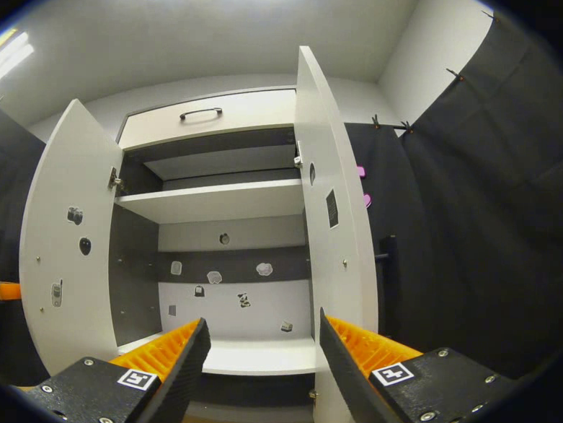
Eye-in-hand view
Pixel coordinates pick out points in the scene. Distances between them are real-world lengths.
Input: How far apart, point to point, are point (173,71) and point (306,41)? Tell me briefly.
Output: ~126.2 centimeters
Input: How far apart, point to point, are point (384,196) and point (338,333)? Tell me briefly.
Output: ~97.6 centimeters
Input: How far apart, point to point, are point (138,172) and point (185,56)? Tell me briefly.
Output: ~174.3 centimeters
Input: Quick sanity check: point (306,41) more than 300 centimeters out from the camera?
Output: no
Input: Distance of point (384,196) from camera < 60 centimeters?
Output: no
Input: Of point (138,172) and point (173,71), is the latter farther from the camera?
Output: yes
Input: Which is the closer of the two, point (394,211) or point (338,333)? Answer in a sentence.
Output: That's point (338,333).
Input: What distance is point (185,56) from the camera at? Tell me briefly.
Output: Close to 150.2 centimeters.
